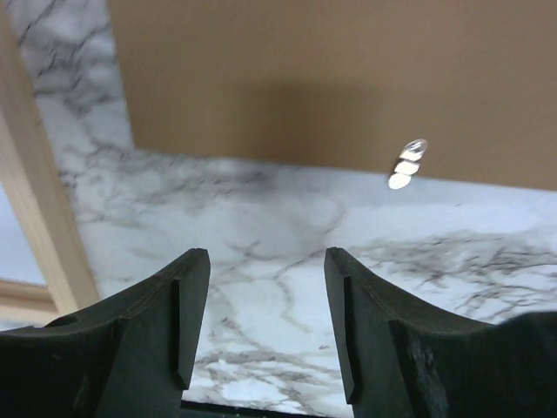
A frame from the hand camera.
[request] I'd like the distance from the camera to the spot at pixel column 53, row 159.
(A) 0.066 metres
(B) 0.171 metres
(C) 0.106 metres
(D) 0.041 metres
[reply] B
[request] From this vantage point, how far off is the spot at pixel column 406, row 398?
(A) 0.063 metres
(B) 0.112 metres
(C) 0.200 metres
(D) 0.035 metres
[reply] A
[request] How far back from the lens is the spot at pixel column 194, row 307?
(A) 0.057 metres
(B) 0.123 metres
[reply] B
